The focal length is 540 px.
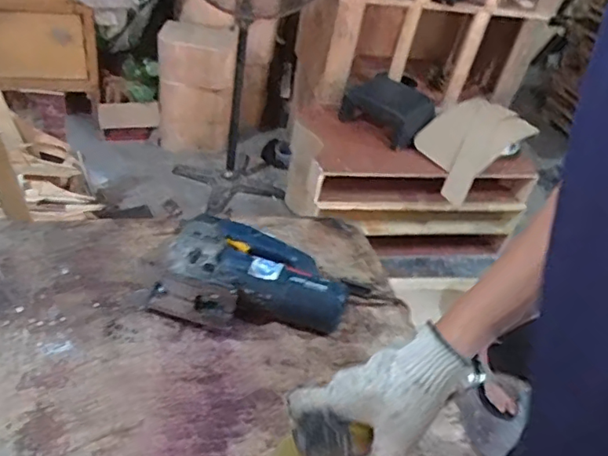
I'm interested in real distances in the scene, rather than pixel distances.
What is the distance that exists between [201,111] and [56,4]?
708mm

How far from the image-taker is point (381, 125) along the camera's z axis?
6.021 ft

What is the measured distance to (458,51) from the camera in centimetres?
207.0

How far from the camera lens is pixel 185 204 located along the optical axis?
1.98 m

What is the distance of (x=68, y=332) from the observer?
61.5 centimetres

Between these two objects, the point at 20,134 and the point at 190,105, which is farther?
the point at 190,105

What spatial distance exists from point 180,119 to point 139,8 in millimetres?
429

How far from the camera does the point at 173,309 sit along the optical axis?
649 mm

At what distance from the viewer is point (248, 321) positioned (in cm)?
67.1

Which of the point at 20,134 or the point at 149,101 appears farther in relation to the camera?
the point at 149,101

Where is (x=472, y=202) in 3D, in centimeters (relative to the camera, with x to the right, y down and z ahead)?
(54.0, -7.8, 183.4)

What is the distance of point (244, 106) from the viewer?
6.934ft

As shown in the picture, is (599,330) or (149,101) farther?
(149,101)

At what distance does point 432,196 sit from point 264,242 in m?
1.12

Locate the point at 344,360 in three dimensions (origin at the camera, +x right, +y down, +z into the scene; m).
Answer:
(0.049, 0.165, 0.663)

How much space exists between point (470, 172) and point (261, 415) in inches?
54.49

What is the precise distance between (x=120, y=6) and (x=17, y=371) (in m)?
1.77

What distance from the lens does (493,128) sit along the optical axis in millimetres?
1834

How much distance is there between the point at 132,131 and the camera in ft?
7.18

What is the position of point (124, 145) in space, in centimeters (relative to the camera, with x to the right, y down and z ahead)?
(-74.0, -33.4, 218.8)

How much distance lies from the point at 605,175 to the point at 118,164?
2055 mm

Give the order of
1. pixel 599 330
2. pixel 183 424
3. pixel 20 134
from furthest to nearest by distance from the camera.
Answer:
1. pixel 20 134
2. pixel 183 424
3. pixel 599 330

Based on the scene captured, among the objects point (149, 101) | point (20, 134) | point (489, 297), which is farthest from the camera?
point (149, 101)
